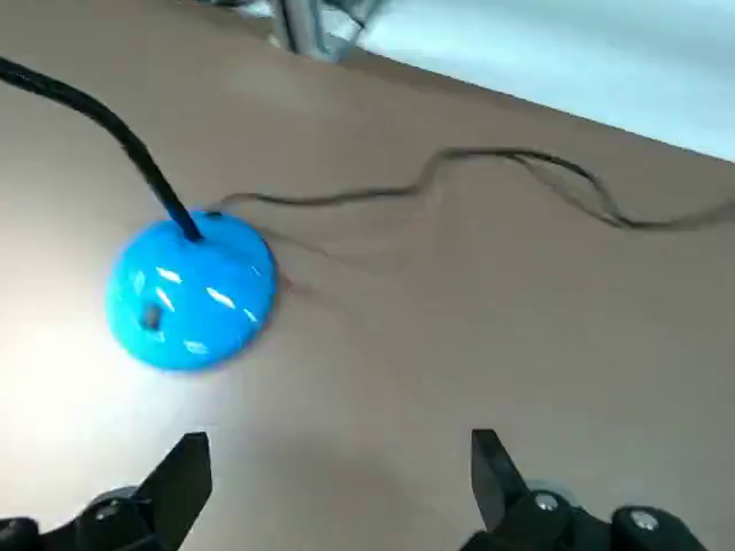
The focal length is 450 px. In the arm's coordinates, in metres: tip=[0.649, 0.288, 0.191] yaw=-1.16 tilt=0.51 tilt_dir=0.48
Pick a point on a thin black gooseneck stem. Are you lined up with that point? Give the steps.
Thin black gooseneck stem: pixel (21, 77)
Going straight down, the gripper lands at: (369, 447)
Gap right in the image: about -0.167 m
Gap up in the image: about 0.171 m
Image right, in the arm's axes = (cos(yaw), sin(yaw)) = (cos(-1.16), sin(-1.16)) = (0.399, -0.917)
Image up, in the arm's axes = (-sin(yaw), cos(yaw)) = (0.917, 0.399)
Move = gap right * image right + gap up * image up = -0.167 * (0.399, -0.917) + 0.171 * (0.917, 0.399) = (0.090, 0.221) m
Target = tip + move = (0.649, 0.288) + (0.090, 0.221) = (0.739, 0.509) m
Length of the move = sqrt(0.090^2 + 0.221^2) = 0.239 m
Lined up (within 0.02 m)? 0.239 >= 0.02, so no
